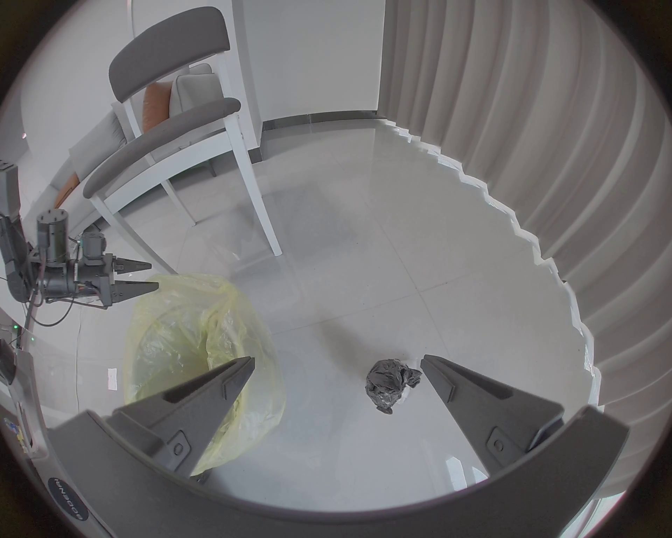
* **the surface at [196, 213] depth:** 742 millimetres
* **depth at the surface at [491, 226]:** 661 millimetres
* **more remote of the surface at [169, 270] and the surface at [394, 384]:** the surface at [169, 270]
* **camera-to-surface at [489, 236] distance:** 629 millimetres
* **the surface at [373, 123] camera depth:** 1436 millimetres
* **point-to-point distance the surface at [384, 418]–the surface at [373, 123]:** 2070 millimetres
